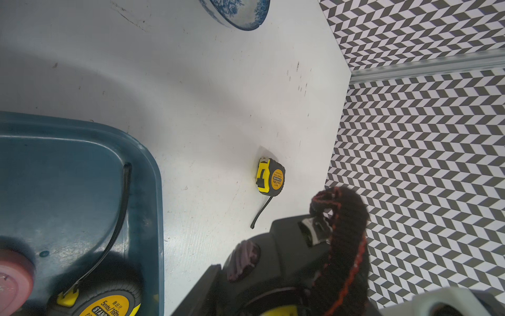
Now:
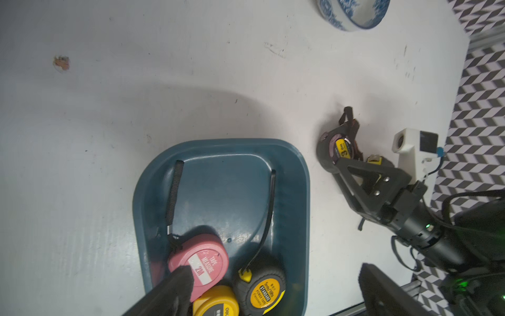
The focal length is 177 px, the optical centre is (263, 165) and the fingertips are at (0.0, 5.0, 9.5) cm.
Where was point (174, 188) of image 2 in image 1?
out of view
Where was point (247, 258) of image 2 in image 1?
[78, 274]
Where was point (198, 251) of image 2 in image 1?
out of view
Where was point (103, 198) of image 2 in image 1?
out of view
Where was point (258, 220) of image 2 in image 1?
[108, 223]
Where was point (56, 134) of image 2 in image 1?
out of view
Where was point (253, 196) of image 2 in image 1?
[97, 194]
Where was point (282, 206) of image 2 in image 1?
[140, 207]
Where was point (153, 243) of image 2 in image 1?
out of view
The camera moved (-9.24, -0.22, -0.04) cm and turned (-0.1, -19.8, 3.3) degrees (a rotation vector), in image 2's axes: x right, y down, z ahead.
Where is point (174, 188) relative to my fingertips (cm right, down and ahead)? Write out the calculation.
In image 1: out of view, so can't triangulate
Depth ~ 19.0 cm
Right of the camera ~ -9.6 cm
Down from the camera ~ 2.3 cm
Offset = (right, down, depth) - fingertips = (-9.6, 2.3, 19.0) - (0.0, 5.0, 9.5) = (-9.6, -2.7, 9.5) cm
Between the fingers? no
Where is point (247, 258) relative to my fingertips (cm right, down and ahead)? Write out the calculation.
In image 1: (78, 274)
Lens distortion: small
Without the rotation = (78, 274) rotated by (0.1, 19.8, -3.3) degrees = (180, 256)
Shift in x = 180 - 247 = -67 px
Pixels from centre = 180 - 263 = -83 px
Depth = (focal length * move right - pixels from centre * move ahead) / shift = (177 * (-9.24) - (-83) * (-0.04)) / (-67) = (-1635.48 - 3.32) / (-67) = -1638.8 / (-67) = 24.5 cm
Right of the camera ~ -2.2 cm
Down from the camera ~ 12.0 cm
Offset = (right, down, depth) - fingertips = (-2.2, 12.0, 24.5) - (0.0, 5.0, 9.5) = (-2.2, 7.0, 15.0) cm
Between the fingers? no
